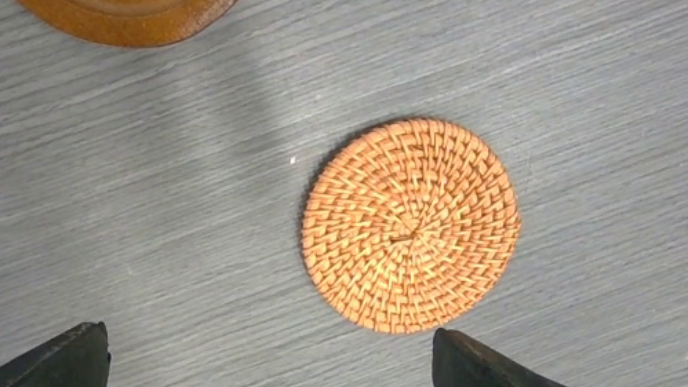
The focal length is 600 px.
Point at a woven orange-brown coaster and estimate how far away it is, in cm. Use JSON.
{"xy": [410, 216], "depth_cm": 26.2}
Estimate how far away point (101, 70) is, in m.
0.231
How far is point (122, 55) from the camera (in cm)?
23.0
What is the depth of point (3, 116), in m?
0.232
